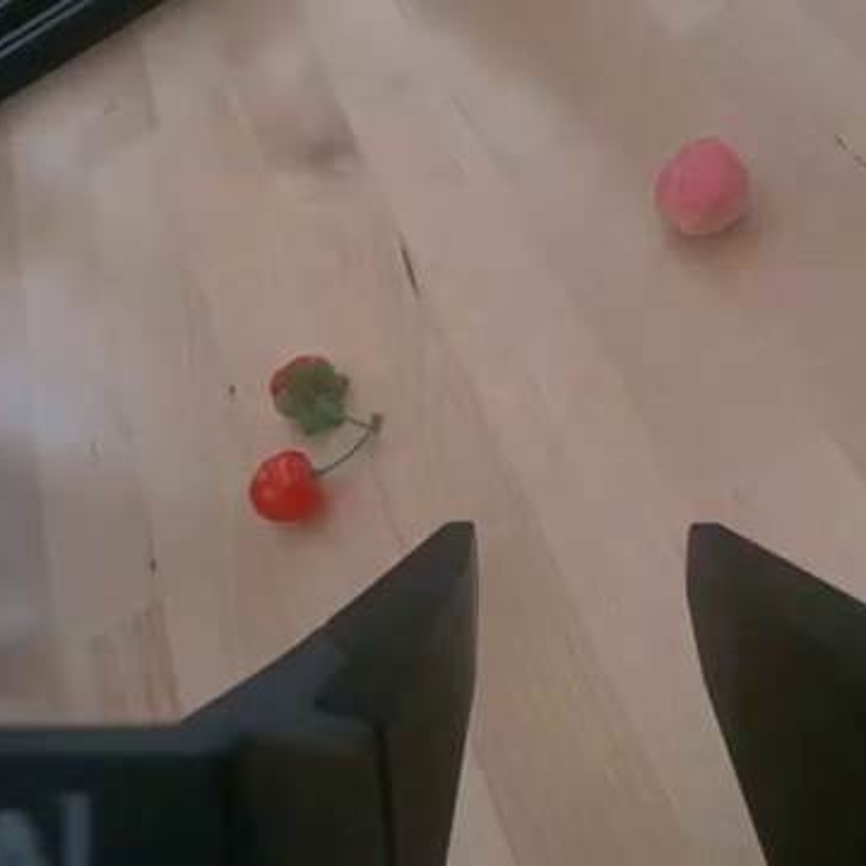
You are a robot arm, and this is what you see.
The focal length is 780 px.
Which way should the pink berry slide to get closer to the centre of the photo, right or left?
=> Left.
After turning this image 90 degrees to the right, is the pink berry in the top or bottom half?
=> Bottom.
